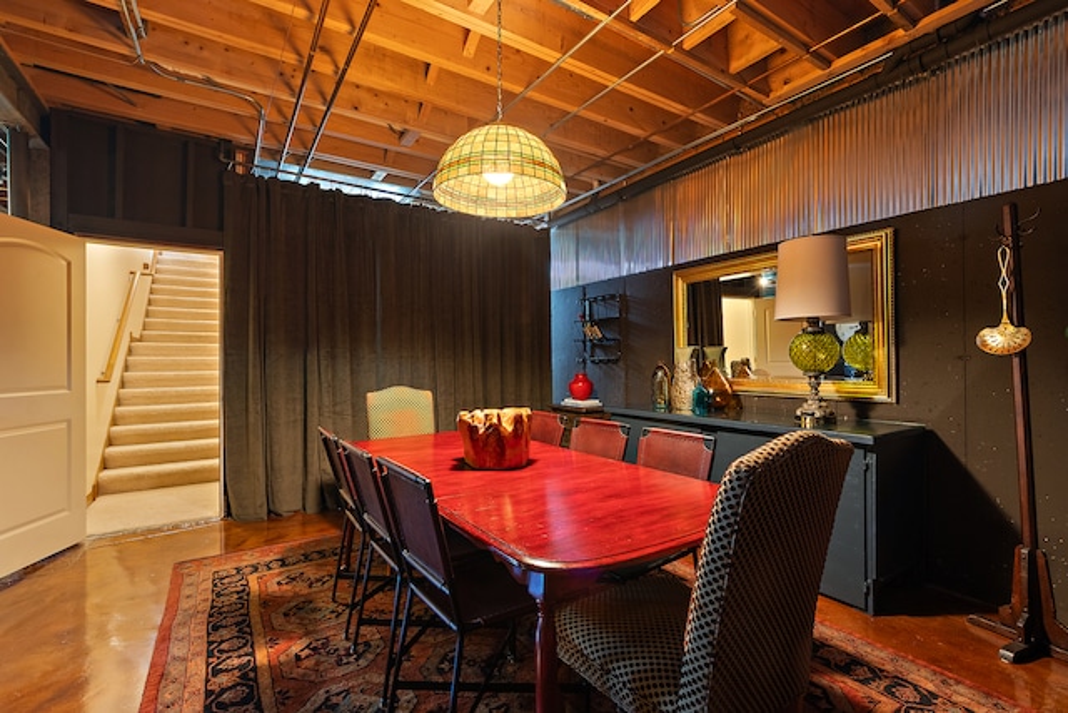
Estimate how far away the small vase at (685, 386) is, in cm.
351.4
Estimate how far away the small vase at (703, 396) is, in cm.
326.2
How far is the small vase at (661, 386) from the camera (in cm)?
368.0
